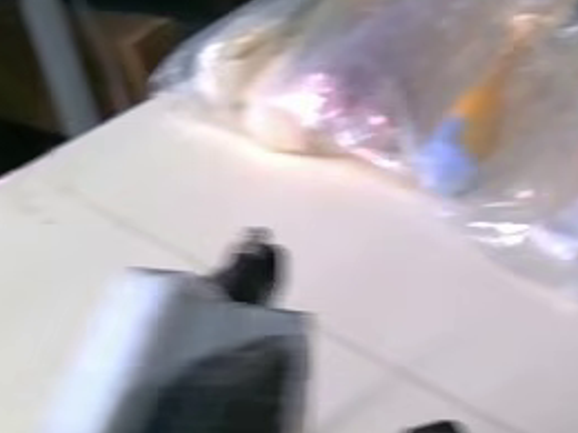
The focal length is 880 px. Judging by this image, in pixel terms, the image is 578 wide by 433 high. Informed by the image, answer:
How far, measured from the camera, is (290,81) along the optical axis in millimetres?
595

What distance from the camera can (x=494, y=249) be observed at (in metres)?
0.48

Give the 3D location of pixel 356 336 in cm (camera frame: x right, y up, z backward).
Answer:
(3.6, -6.3, -46.3)

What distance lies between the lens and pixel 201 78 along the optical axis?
0.65 meters

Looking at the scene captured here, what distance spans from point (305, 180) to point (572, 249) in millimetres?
209

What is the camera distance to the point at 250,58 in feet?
2.07

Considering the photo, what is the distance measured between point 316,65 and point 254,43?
0.06 meters

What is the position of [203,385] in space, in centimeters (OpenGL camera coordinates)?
(-0.8, -1.6, -8.5)

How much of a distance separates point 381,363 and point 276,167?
23.2 centimetres

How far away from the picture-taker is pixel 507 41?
601 millimetres

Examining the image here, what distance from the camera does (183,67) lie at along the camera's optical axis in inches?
25.81

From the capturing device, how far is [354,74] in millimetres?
599

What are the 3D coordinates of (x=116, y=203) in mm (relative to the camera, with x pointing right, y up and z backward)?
(-120, 8, -665)

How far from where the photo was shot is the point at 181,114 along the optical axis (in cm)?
73.4

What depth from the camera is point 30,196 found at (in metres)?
0.70

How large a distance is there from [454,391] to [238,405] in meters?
0.34
